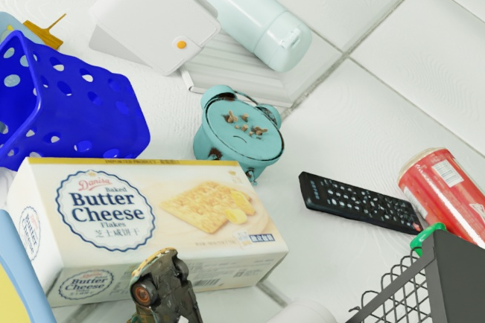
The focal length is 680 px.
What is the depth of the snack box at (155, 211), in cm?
55.1
